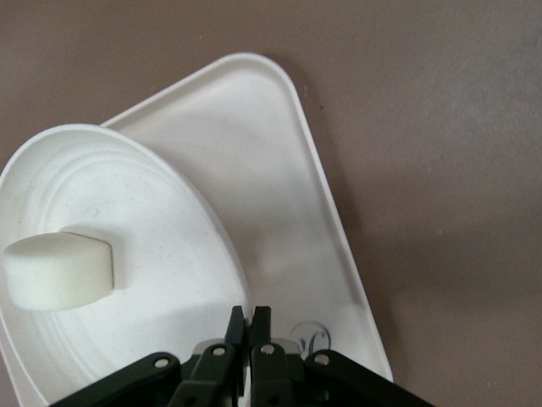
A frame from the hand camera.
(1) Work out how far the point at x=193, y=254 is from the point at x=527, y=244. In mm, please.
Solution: approx. 166 millimeters
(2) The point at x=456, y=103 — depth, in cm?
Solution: approx. 15.3 centimeters
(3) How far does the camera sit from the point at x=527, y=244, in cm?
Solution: approx. 15.1 centimeters
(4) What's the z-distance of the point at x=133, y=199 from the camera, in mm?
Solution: approx. 186 millimeters
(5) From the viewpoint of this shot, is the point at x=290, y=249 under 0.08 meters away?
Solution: no
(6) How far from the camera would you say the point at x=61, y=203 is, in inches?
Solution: approx. 8.0 inches
